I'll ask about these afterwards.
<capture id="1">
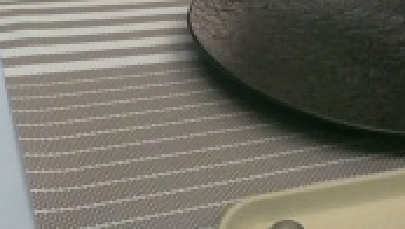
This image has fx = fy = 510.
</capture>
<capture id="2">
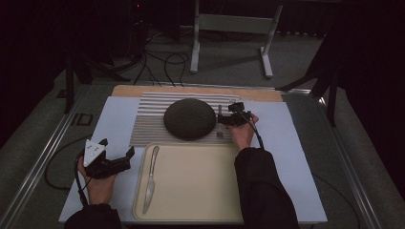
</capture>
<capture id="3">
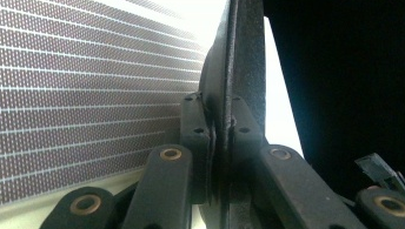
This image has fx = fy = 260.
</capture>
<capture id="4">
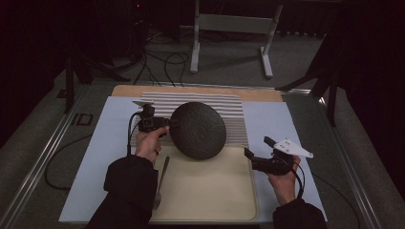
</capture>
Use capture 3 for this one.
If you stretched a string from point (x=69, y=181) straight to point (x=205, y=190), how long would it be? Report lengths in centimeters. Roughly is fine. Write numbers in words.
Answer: Eleven centimetres
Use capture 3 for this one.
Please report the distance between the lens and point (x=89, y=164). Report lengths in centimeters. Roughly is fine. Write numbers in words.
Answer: Seventeen centimetres
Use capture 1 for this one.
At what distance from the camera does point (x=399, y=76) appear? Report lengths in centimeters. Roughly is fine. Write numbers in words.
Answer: Thirty-six centimetres
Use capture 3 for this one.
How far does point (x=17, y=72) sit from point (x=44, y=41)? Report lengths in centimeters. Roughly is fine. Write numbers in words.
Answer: Three centimetres
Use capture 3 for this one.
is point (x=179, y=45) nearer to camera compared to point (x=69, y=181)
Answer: No
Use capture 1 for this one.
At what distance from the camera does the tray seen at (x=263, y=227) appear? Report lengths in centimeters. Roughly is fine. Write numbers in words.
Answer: Twenty-three centimetres
